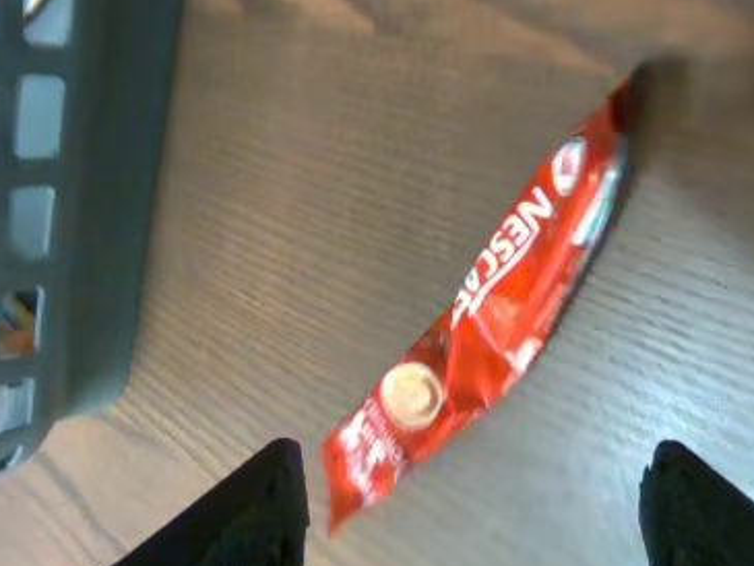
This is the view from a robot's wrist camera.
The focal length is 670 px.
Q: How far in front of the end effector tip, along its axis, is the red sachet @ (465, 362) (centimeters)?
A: 7.5 cm
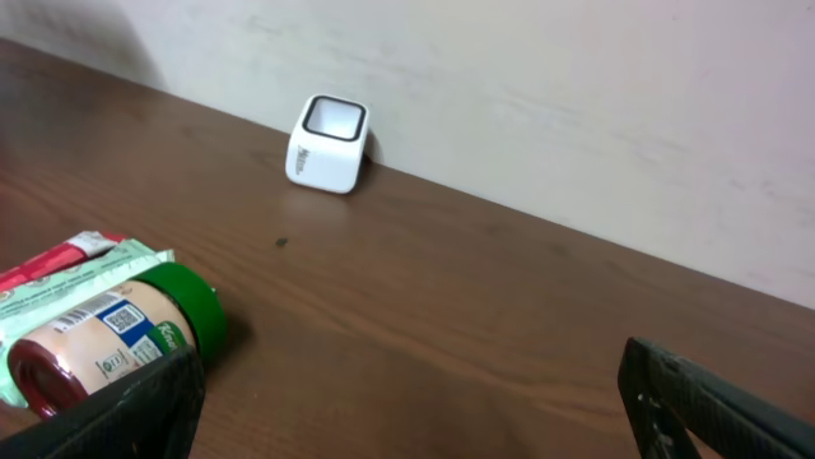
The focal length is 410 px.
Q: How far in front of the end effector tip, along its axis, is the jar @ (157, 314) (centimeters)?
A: 10.9 cm
